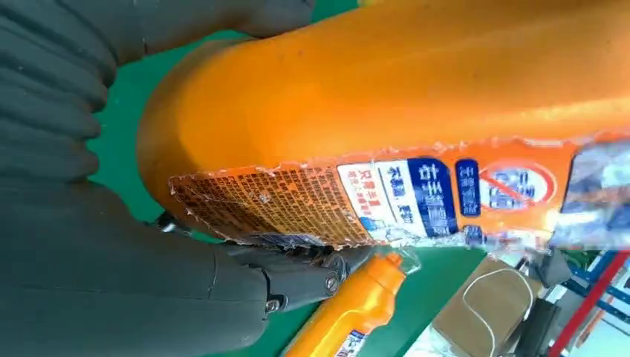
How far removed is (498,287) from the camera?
2.293ft

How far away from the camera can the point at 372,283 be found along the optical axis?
0.393 meters

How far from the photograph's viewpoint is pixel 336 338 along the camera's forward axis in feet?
1.260

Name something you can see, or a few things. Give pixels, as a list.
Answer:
- orange bottle (387, 97)

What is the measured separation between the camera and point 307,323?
41.8 cm

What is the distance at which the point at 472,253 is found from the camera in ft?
2.214

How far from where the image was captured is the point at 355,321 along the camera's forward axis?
385 mm
